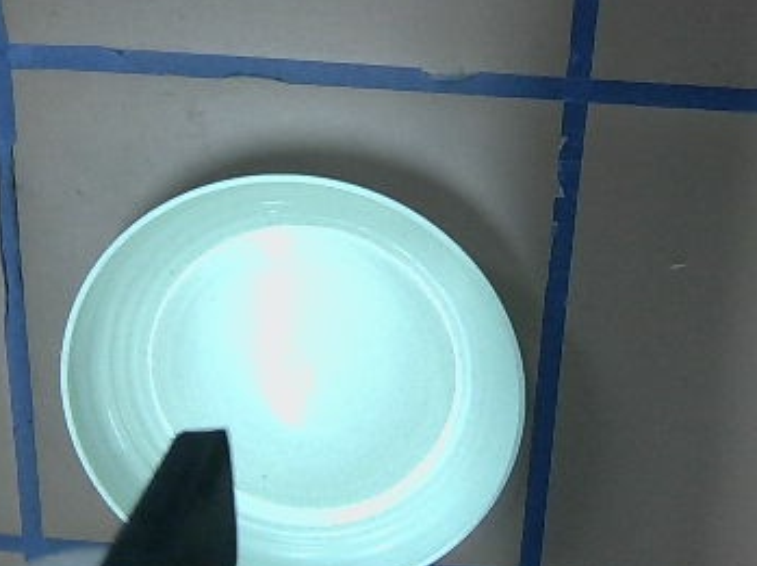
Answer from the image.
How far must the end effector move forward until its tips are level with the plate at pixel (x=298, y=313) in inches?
Around 10.6 in.
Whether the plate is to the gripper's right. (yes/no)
No.
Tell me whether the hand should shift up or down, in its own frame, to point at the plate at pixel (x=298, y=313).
Down.
